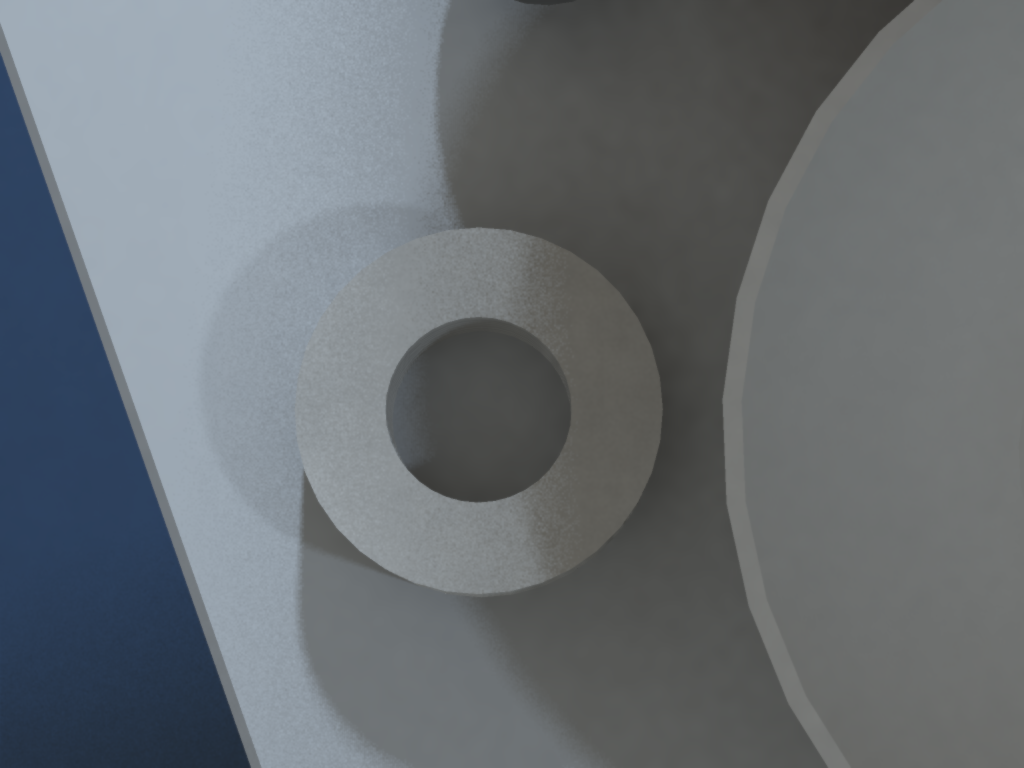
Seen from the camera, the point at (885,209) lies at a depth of 44.9 centimeters.
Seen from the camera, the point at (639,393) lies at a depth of 45.5 centimeters.
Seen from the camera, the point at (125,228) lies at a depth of 47.9 centimeters.
